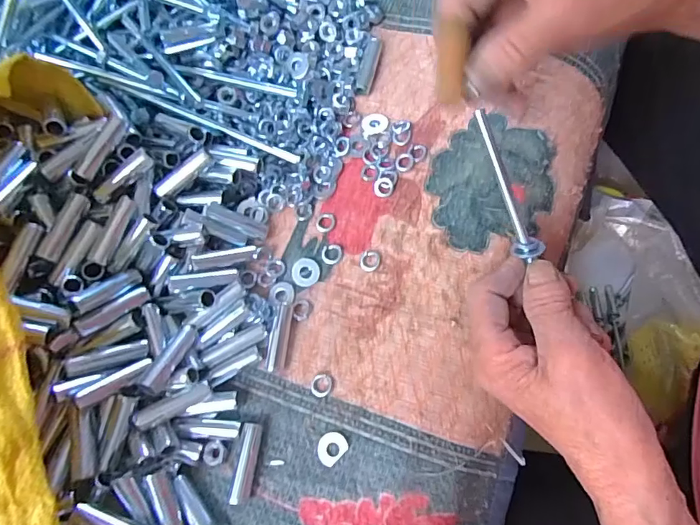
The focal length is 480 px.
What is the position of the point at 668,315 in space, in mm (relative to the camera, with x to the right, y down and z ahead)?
(380, 64, 546)

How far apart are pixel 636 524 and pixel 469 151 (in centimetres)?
22.8

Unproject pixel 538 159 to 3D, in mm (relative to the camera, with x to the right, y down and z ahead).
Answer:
(126, -69, 312)

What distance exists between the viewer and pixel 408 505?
0.266 m

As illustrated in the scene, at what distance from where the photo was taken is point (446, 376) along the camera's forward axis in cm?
28.5

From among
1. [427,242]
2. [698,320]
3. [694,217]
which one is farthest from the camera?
[698,320]

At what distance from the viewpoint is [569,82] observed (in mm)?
325

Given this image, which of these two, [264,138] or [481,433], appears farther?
[264,138]

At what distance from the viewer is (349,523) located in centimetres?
26.5

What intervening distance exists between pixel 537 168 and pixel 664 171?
0.753ft

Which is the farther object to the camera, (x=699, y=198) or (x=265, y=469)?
(x=699, y=198)

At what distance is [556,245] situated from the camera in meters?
0.319

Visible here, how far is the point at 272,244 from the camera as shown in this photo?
0.336 metres

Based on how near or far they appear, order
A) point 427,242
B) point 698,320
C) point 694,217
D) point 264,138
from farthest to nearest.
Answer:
point 698,320
point 694,217
point 264,138
point 427,242

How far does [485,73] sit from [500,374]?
15.0cm

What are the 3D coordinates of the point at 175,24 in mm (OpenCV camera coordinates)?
(-121, -166, 346)

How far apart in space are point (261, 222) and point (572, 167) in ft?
0.720

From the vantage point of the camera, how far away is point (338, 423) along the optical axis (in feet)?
0.934

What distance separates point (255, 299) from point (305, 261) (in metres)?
0.040

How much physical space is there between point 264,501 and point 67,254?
0.185 metres

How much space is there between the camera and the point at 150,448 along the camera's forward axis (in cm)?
28.2

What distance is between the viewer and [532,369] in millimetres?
227

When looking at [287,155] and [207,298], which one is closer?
[207,298]
